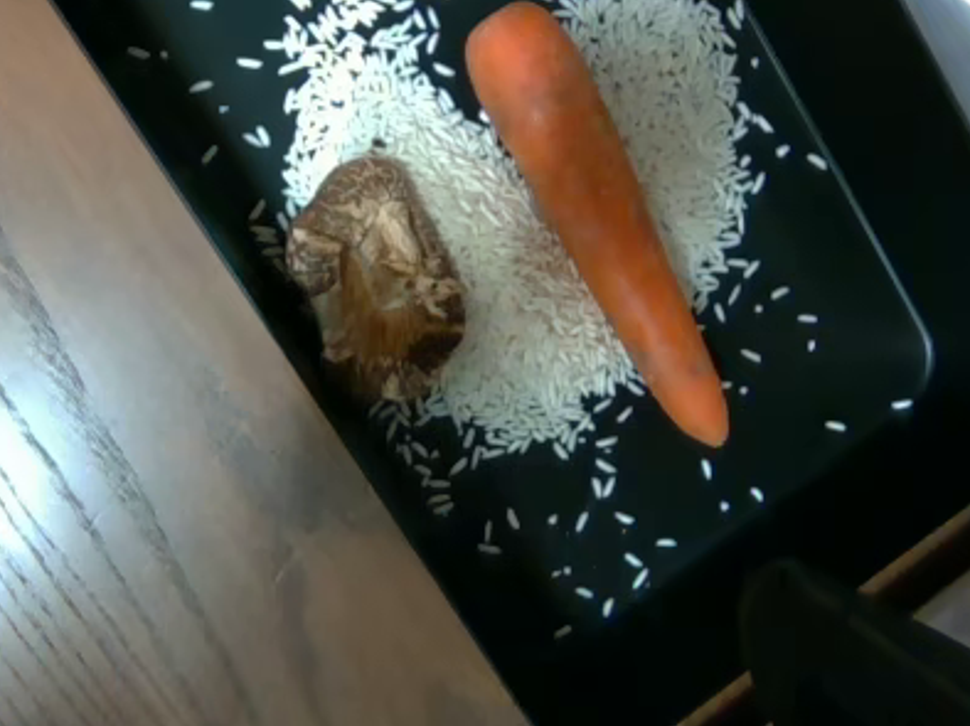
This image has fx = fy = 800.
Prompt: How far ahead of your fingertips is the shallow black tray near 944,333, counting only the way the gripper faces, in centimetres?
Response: about 15.5 centimetres

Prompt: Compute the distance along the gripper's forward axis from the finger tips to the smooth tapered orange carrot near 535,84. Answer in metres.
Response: about 0.145 metres

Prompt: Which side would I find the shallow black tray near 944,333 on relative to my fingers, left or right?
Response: right

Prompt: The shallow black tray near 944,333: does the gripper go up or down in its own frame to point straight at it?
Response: down

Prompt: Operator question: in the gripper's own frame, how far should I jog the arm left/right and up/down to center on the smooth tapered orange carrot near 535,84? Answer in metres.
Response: 0.044 metres to the right / 0.036 metres up

